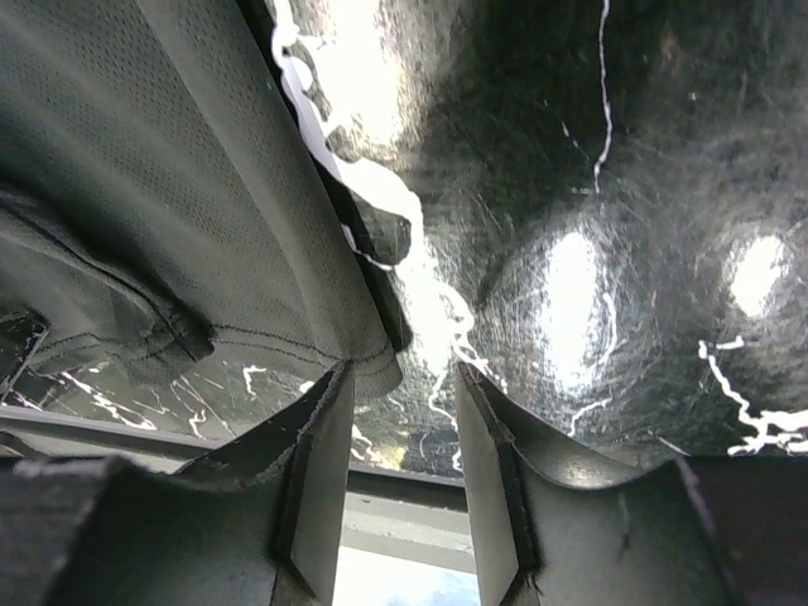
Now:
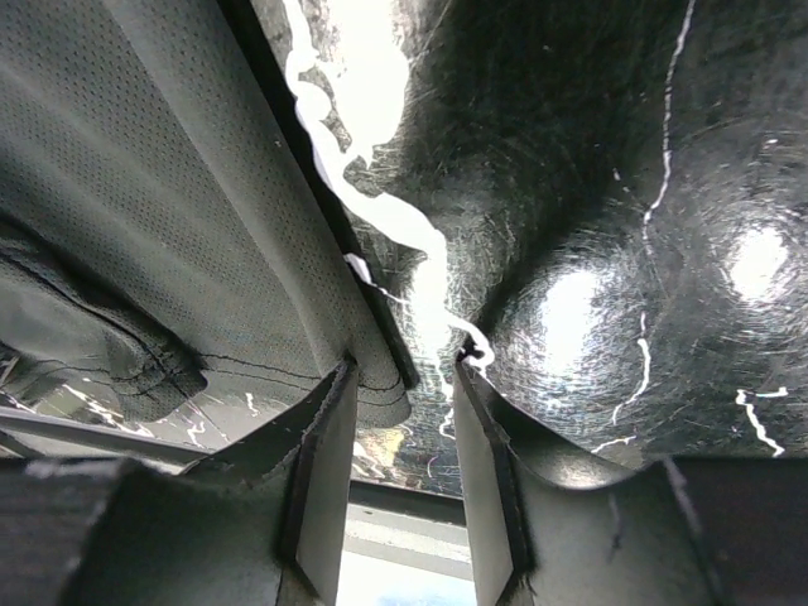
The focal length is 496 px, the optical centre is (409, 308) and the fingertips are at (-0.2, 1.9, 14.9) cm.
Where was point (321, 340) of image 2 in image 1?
[316, 306]
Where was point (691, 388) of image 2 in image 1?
[656, 342]
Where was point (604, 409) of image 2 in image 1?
[579, 371]
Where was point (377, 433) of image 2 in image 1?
[370, 411]
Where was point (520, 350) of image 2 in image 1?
[497, 312]
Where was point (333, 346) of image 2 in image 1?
[328, 313]
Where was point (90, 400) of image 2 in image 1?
[95, 393]
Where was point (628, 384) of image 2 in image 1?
[598, 342]
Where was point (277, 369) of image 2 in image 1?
[276, 336]
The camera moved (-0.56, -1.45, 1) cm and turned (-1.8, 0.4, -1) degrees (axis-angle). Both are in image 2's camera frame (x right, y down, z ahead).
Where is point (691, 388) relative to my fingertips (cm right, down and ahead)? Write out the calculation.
Same point in image 1: (656, 342)
Lens distortion: small
Corrected for the turn = (656, 342) rotated by (1.8, -0.4, 1) degrees = (651, 331)
Parallax in y = 331 - 388 = -57 px
Pixels from centre = 331 - 308 = 23 px
Depth = (focal length * move down - pixels from centre * move ahead) / parallax = (496 * (-1.45) - 23 * 1) / (-57) = (-719.2 - 23) / (-57) = -742.2 / (-57) = 13.0 cm
Right of the camera = (x - centre x) * depth / focal length = (691 - 409) * 13.0 / 496 = 7.4 cm
Down from the camera = (y - centre y) * depth / focal length = (388 - 308) * 13.0 / 496 = 2.1 cm
Offset = (right, down, depth) - fingertips = (7.4, 2.1, 13.0) - (-0.2, 1.9, 14.9) = (7.6, 0.2, -1.9) cm
Between the fingers? no
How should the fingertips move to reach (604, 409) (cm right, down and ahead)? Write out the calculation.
Same point in image 1: (579, 371)
Lens distortion: small
Corrected for the turn = (579, 371) rotated by (1.8, -0.4, 1) degrees = (574, 358)
Parallax in y = 358 - 409 = -51 px
Pixels from centre = 358 - 308 = 50 px
Depth = (focal length * move down - pixels from centre * move ahead) / parallax = (496 * (-1.45) - 50 * 1) / (-51) = (-719.2 - 50) / (-51) = -769.2 / (-51) = 15.1 cm
Right of the camera = (x - centre x) * depth / focal length = (604 - 409) * 15.1 / 496 = 5.9 cm
Down from the camera = (y - centre y) * depth / focal length = (409 - 308) * 15.1 / 496 = 3.1 cm
Offset = (right, down, depth) - fingertips = (5.9, 3.1, 15.1) - (-0.2, 1.9, 14.9) = (6.1, 1.2, 0.2) cm
Between the fingers? no
